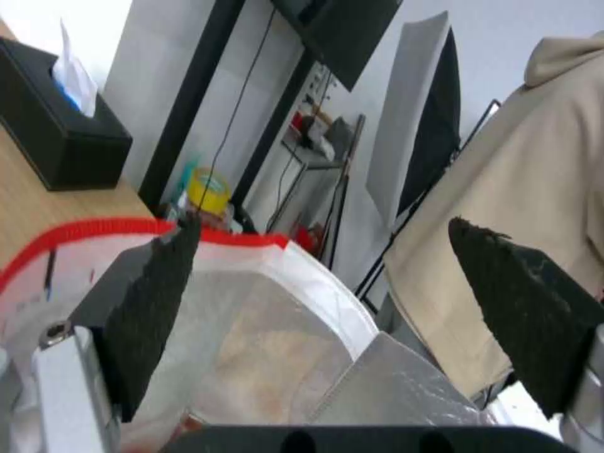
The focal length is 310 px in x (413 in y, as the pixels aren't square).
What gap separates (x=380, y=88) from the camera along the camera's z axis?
241.3cm

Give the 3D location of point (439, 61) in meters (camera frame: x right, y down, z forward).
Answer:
(0.530, -0.478, 1.174)

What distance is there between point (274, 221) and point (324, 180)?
614mm

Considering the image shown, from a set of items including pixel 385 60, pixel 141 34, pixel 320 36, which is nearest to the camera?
pixel 141 34

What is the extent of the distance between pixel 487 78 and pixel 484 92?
6.8cm

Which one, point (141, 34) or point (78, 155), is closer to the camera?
point (78, 155)

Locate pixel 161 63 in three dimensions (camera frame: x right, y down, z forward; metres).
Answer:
(-0.343, -0.296, 0.737)

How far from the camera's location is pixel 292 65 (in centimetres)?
114.9

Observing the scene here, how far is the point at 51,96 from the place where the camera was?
516 millimetres

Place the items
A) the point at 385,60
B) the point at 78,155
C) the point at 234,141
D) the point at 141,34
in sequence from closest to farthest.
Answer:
the point at 78,155 → the point at 141,34 → the point at 234,141 → the point at 385,60

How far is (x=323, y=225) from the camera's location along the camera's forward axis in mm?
2680

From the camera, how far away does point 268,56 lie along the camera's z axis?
1020mm

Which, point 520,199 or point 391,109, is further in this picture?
point 391,109

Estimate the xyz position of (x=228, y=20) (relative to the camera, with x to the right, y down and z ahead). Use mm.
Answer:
(-169, -354, 695)

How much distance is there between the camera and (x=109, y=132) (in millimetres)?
558

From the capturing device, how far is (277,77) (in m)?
1.120

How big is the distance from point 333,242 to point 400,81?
125.8 cm

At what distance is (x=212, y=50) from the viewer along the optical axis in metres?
0.712

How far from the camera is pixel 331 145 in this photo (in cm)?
220.9

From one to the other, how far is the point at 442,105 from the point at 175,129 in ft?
3.542

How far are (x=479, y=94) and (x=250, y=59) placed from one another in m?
1.829

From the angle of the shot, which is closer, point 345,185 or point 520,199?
point 520,199

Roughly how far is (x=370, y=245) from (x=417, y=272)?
72.19 inches
